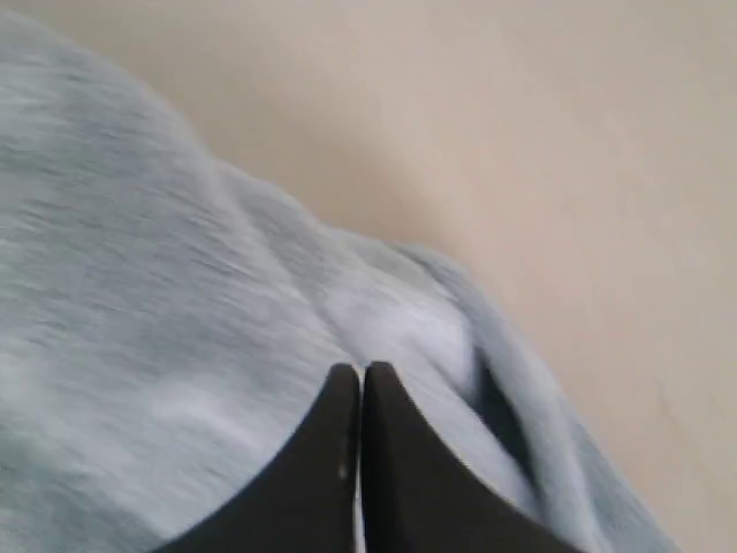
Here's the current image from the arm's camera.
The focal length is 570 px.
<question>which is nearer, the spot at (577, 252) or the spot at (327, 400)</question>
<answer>spot at (327, 400)</answer>
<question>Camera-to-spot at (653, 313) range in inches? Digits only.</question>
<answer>10.8</answer>
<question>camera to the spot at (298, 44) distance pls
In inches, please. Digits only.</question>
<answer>9.9</answer>
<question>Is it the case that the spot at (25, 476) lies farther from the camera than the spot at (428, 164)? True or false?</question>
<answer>False</answer>
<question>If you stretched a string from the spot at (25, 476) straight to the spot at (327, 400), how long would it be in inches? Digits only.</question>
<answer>5.4</answer>
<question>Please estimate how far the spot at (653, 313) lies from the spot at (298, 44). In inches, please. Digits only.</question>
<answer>8.2</answer>
